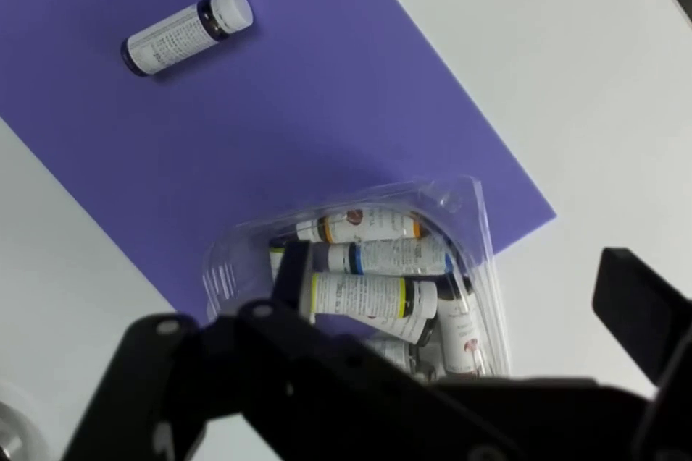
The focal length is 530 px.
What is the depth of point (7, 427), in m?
0.46
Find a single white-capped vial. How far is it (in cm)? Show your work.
Pixel: (177, 37)
Edge pixels: (126, 63), (248, 2)
Apparent span = sqrt((248 - 126)^2 + (63 - 2)^2) = 136 px
Actual span: about 8.1 cm
Depth = focal length * actual span / apparent span = 530 * 8.1 / 136 = 31.6 cm
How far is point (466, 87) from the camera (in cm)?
30.0
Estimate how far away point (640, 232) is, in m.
0.31
